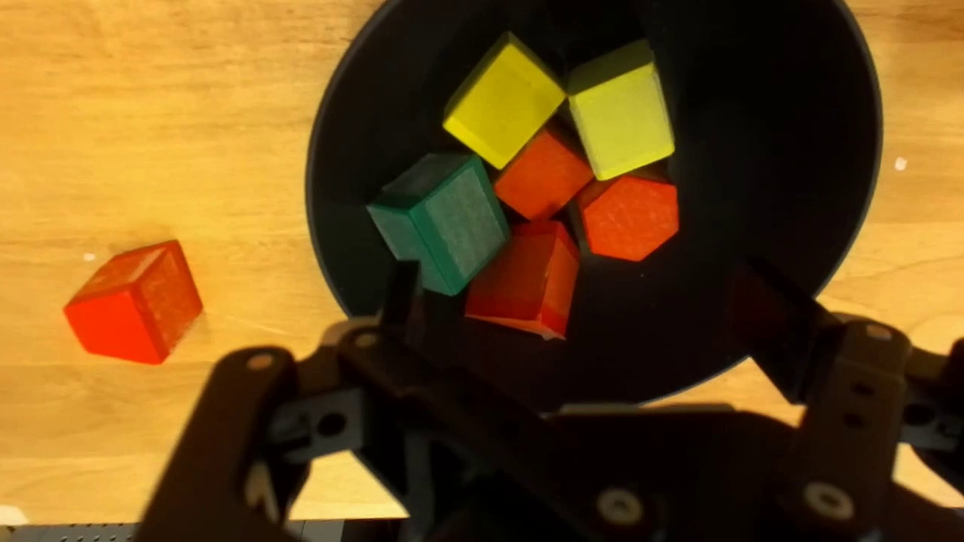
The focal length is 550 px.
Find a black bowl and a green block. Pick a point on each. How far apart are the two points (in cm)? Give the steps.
Black bowl: at (776, 151), depth ≈ 19.2 cm
Green block: at (456, 221), depth ≈ 19.8 cm
Difference across the image ≈ 11.4 cm
Depth difference = 19.8 - 19.2 = 0.6 cm
Straight-line distance = √(difference across the image² + depth difference²) = √(11.4² + 0.6²) = 11.4 cm
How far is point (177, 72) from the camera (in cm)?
20.6
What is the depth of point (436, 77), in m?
0.200
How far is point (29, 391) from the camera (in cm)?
28.8
